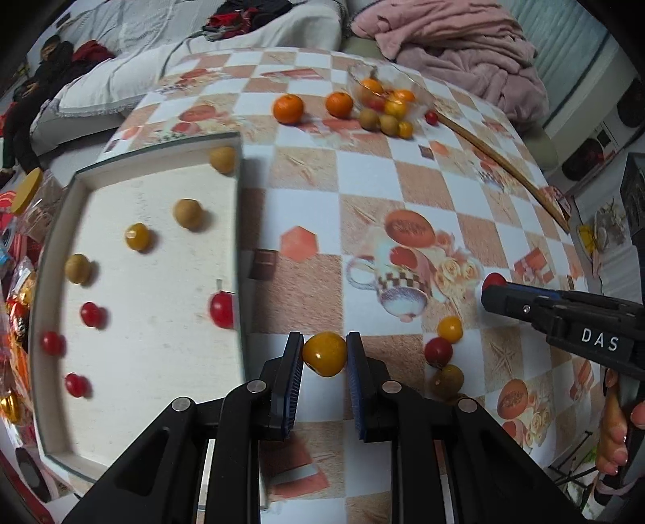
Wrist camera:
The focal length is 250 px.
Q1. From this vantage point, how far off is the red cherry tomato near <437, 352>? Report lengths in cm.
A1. 16.2 centimeters or so.

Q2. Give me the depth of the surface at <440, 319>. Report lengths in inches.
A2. Maybe 7.6 inches.

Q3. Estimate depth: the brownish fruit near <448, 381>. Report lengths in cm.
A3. Close to 15.4 centimeters.

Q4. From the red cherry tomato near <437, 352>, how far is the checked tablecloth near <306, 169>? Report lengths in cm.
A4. About 19.9 centimeters.

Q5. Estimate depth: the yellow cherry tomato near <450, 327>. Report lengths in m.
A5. Approximately 0.173 meters.

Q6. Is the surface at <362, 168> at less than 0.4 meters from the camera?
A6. Yes

